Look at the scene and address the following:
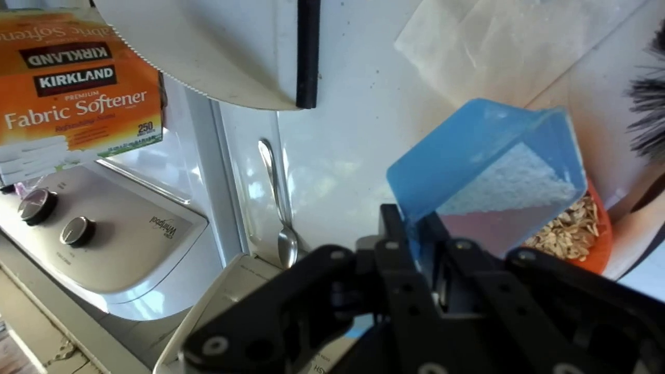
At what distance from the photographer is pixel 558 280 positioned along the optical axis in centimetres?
10.8

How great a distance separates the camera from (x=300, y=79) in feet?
1.100

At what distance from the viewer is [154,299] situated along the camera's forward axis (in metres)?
0.556

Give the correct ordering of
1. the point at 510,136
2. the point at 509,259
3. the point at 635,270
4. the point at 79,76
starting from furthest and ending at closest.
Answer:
the point at 79,76 → the point at 635,270 → the point at 510,136 → the point at 509,259

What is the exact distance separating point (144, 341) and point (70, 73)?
0.569 metres

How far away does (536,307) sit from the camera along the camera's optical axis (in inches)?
3.57

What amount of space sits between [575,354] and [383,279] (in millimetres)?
45

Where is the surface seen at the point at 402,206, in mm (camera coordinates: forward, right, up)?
(162, 29, -8)

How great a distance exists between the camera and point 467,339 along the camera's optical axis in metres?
0.088

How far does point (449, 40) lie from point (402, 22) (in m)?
0.036

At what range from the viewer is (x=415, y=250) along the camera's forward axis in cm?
15.8

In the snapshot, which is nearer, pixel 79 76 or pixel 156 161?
pixel 79 76

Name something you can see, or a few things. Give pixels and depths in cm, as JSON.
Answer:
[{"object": "bowl", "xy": [600, 254], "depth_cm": 21.7}, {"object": "translucent blue scoop", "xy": [452, 156], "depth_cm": 16.0}]

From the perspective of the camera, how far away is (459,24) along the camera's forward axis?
0.804 feet

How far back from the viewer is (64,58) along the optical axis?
0.387 metres

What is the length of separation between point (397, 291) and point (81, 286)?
618mm

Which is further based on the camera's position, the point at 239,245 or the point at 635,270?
the point at 239,245

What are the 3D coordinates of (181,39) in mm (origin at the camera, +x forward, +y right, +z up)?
(373, -151, 146)
